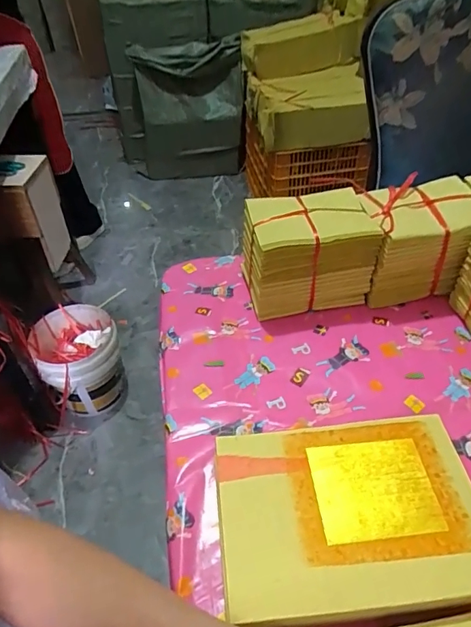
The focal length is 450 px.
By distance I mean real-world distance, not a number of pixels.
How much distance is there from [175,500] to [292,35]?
1.963m

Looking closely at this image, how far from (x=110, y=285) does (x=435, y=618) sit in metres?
1.753

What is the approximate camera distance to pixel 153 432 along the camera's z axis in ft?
4.497

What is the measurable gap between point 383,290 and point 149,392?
3.243ft

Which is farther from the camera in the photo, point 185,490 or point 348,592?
point 185,490

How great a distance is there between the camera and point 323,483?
42.0 cm

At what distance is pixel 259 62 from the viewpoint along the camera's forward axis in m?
1.929

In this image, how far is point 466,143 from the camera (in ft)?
3.936

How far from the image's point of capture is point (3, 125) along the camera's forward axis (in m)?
1.168

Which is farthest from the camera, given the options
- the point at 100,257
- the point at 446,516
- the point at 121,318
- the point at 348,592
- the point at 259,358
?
the point at 100,257

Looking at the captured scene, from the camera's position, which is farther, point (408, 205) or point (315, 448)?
point (408, 205)

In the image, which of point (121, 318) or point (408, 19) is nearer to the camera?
point (408, 19)

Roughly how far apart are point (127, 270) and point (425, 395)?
164.7cm

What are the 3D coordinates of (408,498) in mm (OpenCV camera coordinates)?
(156, 168, 406)

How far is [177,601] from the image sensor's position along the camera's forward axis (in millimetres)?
332

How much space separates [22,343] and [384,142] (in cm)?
111.0

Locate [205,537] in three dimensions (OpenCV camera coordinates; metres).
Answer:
(-0.030, 0.219, 0.437)

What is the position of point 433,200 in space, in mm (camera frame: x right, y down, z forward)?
(272, -155, 617)

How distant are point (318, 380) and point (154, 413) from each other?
93.1cm

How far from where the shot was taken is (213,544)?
0.429 m

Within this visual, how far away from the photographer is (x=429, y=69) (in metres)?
1.063

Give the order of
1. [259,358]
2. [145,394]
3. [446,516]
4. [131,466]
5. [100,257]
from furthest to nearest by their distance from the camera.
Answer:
[100,257]
[145,394]
[131,466]
[259,358]
[446,516]

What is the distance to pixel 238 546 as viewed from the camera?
0.383 meters
